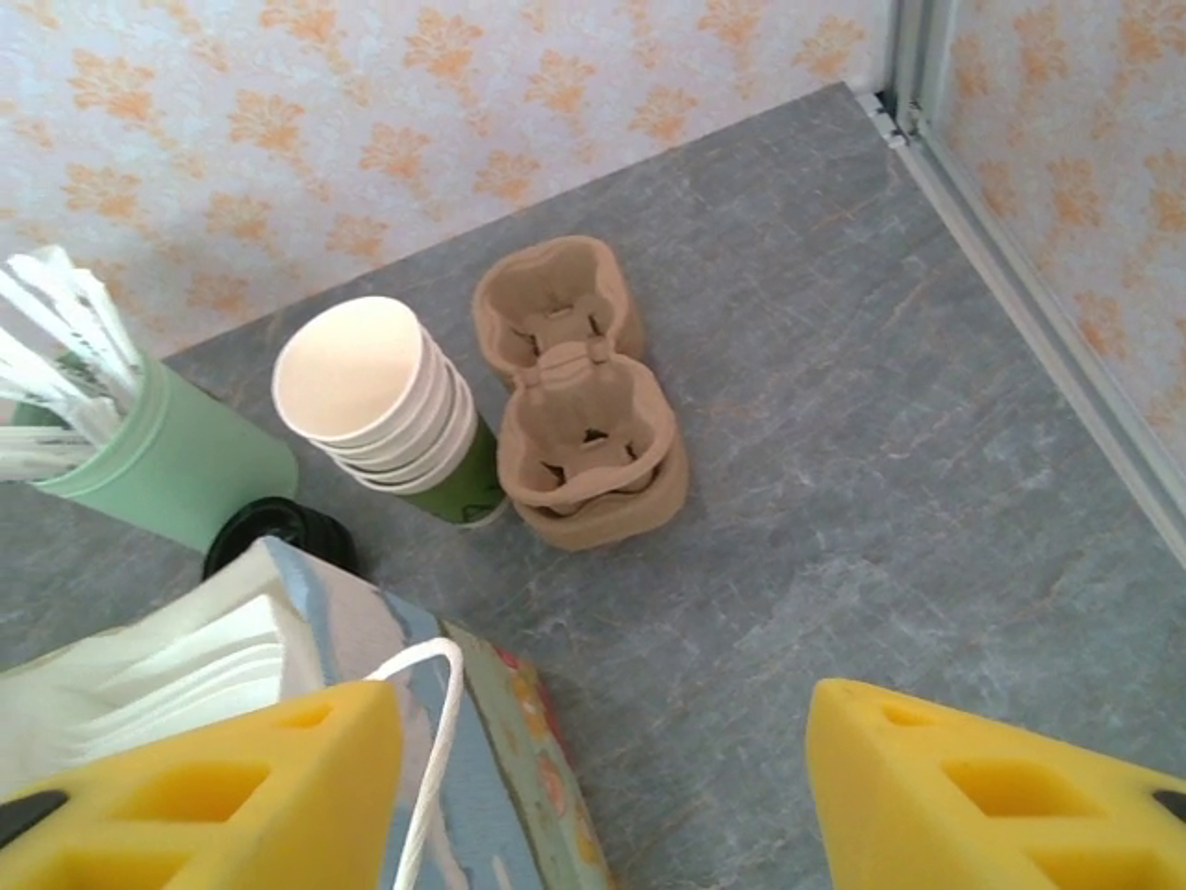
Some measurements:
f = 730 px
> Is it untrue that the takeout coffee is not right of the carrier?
no
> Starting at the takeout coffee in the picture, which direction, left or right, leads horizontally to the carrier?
right
